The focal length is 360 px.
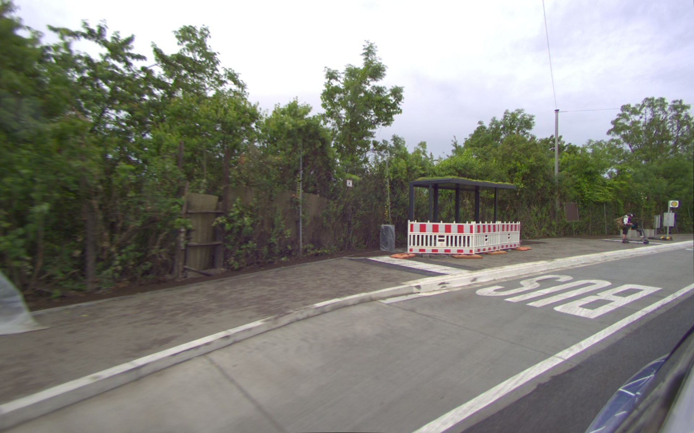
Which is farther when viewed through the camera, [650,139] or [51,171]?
[650,139]

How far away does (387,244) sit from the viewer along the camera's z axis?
487 inches

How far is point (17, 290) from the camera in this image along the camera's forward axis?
16.0ft

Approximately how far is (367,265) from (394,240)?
205 inches

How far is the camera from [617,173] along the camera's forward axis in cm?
2811

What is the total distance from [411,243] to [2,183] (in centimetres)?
1091

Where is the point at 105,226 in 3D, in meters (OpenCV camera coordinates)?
(-4.17, 0.23, 6.32)

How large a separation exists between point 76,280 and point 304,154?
5.65 metres

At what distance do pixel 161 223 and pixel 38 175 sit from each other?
6.04ft

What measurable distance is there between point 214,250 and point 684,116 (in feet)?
152

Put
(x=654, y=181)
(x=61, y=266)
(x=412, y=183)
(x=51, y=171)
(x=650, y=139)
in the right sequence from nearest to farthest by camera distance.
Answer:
(x=51, y=171)
(x=61, y=266)
(x=412, y=183)
(x=654, y=181)
(x=650, y=139)

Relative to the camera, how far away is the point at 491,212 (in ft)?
65.0

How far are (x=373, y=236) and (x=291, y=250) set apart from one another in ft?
14.2

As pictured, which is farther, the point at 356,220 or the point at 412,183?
the point at 412,183

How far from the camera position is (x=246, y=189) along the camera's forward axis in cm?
815

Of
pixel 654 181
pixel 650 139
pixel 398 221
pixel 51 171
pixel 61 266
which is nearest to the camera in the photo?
pixel 51 171

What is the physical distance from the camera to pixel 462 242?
16.5 m

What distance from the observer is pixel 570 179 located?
899 inches

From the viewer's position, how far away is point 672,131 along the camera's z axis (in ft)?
116

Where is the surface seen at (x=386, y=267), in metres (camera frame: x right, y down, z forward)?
(1.08, 1.30, 8.81)

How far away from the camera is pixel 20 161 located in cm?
537

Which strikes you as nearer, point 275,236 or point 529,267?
point 275,236

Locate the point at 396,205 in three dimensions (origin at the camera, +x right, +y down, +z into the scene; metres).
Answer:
(2.21, -0.25, 14.61)
